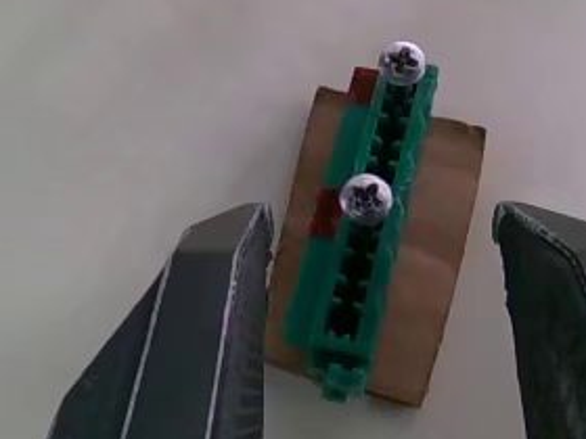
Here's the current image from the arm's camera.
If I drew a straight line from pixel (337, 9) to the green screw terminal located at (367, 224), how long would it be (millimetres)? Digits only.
47
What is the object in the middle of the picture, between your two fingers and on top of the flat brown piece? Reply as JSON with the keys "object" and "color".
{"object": "long slotted plastic part", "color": "green"}
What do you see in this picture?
A green slotted plastic part with red bits and cross-head screws lies on a brown, cardboard-like piece on a pale surface, between your dark gripper fingers.
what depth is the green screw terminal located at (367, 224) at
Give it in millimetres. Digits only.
109
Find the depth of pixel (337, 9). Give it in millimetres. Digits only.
138
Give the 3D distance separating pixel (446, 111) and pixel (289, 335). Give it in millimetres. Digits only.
46
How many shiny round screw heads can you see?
Two screw heads
